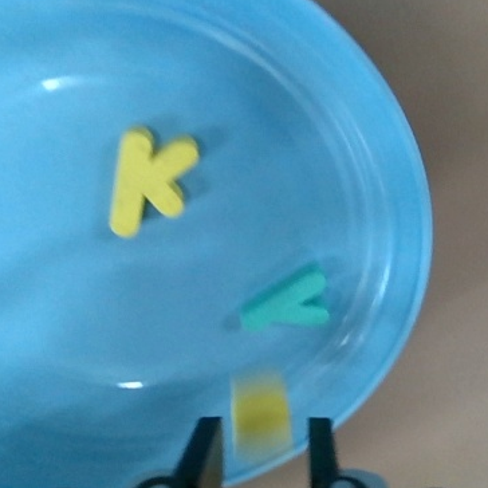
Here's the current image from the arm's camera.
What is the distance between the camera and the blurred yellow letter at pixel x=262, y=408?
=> 7.7 inches
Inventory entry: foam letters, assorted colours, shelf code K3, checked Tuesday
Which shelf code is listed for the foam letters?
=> The foam letters are listed under shelf code K3.
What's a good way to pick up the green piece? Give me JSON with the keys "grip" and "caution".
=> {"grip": "Close gently on both sides of its stem", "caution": "Avoid squeezing hard or pressing down into the dish"}
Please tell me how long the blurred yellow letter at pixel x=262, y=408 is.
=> 1.2 inches
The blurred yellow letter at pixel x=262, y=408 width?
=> 0.9 inches
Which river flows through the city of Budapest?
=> The Danube flows through Budapest.
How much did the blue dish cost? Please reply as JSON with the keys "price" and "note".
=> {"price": null, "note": "The photo can't show what the blue dish cost."}
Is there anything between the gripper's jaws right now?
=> A blurred yellow piece
